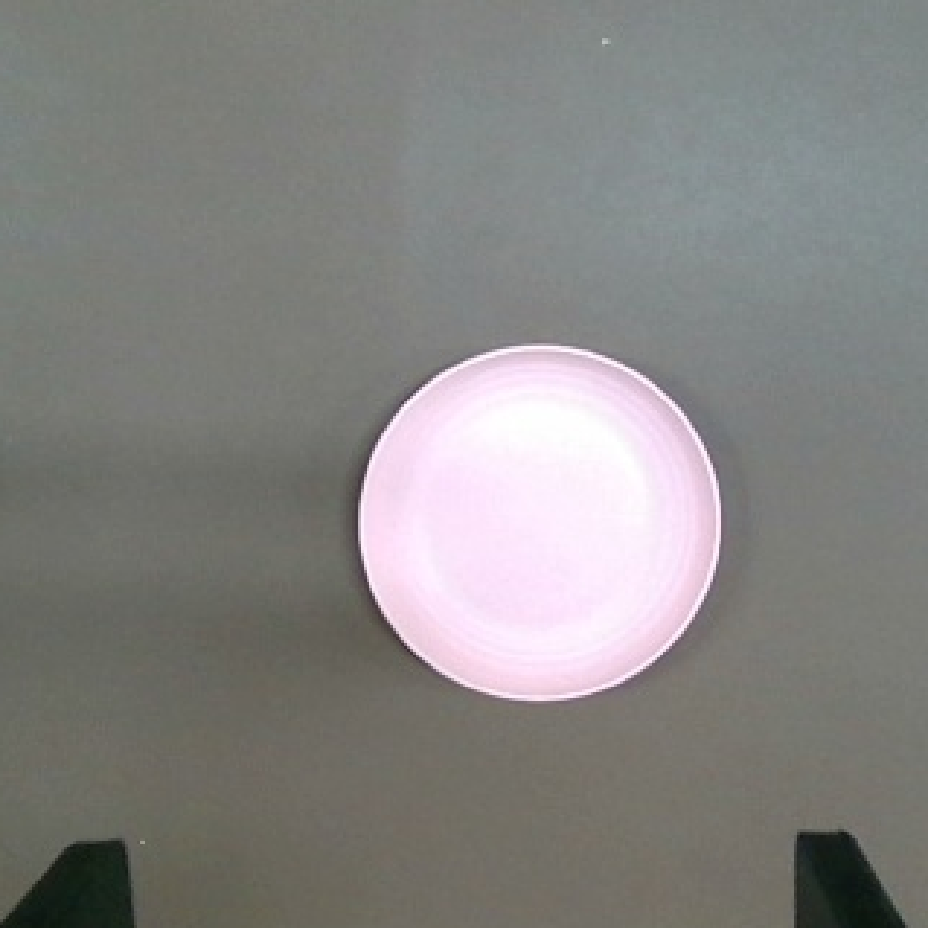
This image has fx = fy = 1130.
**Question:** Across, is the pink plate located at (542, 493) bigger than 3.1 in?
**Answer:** Yes.

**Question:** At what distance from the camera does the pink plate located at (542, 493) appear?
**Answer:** About 62.9 cm.

